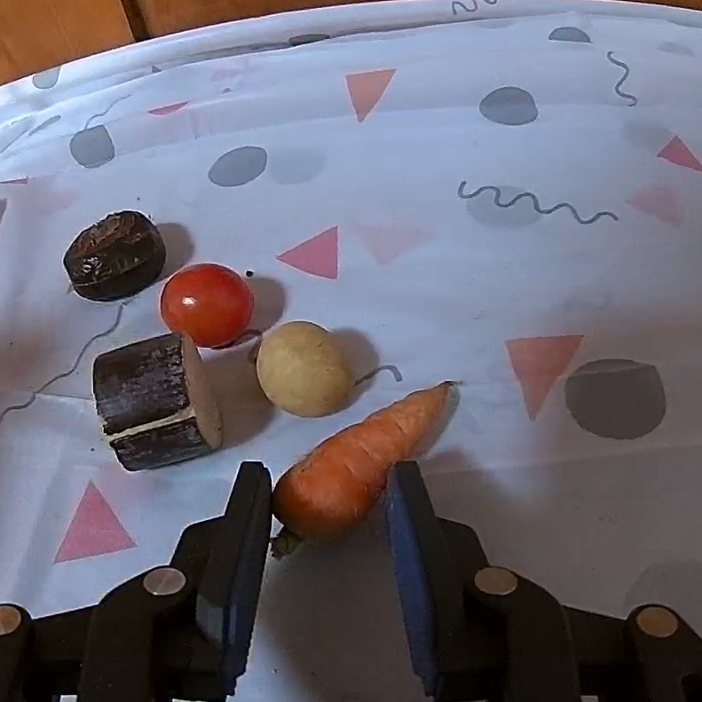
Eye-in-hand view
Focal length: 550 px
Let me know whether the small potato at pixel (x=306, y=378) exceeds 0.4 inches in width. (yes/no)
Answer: yes
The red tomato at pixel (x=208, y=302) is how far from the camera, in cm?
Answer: approx. 17.1 centimetres
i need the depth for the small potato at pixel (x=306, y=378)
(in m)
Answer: approx. 0.144 metres
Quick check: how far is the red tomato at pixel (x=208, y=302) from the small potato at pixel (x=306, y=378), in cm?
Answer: approx. 4.8 centimetres
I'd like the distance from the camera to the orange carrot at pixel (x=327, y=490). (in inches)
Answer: approx. 4.5 inches
